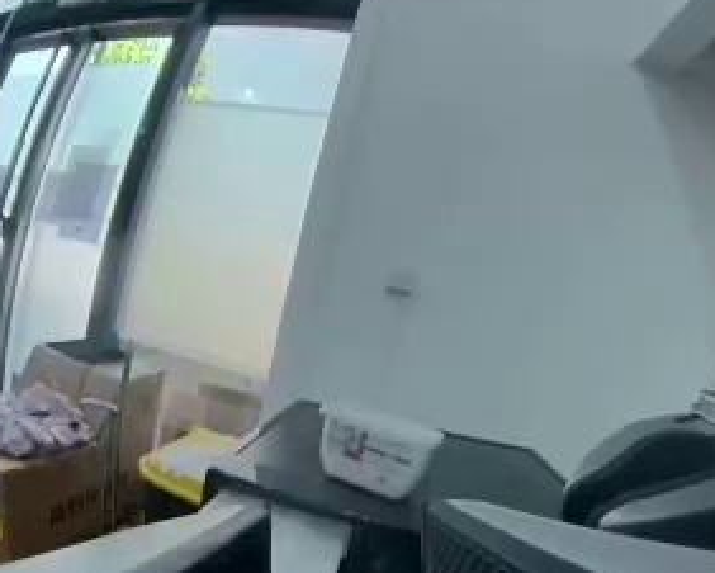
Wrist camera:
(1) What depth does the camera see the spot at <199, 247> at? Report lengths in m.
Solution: 1.67m
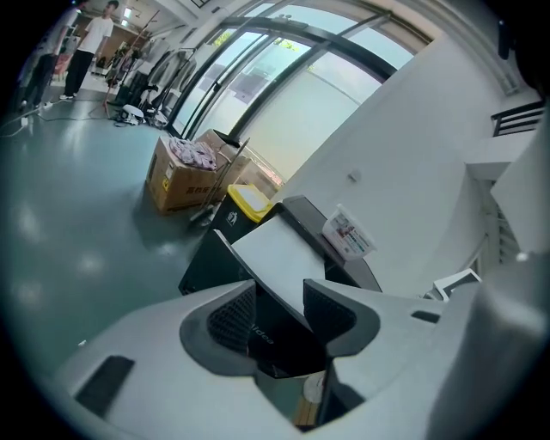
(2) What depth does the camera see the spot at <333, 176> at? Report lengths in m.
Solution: 0.97m
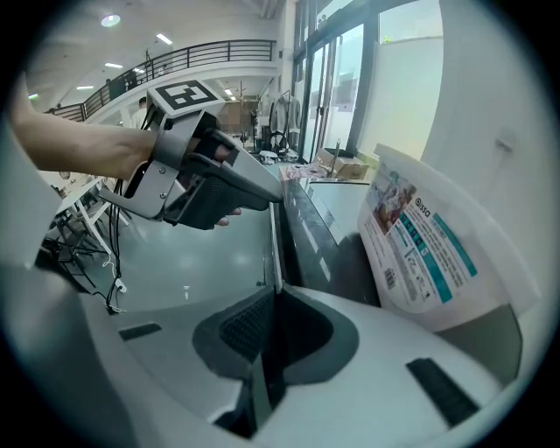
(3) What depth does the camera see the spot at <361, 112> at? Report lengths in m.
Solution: 1.02m
